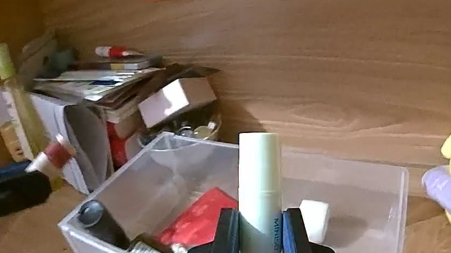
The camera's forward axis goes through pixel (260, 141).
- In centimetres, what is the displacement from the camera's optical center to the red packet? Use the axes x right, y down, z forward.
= (-5.8, 8.6, 30.9)
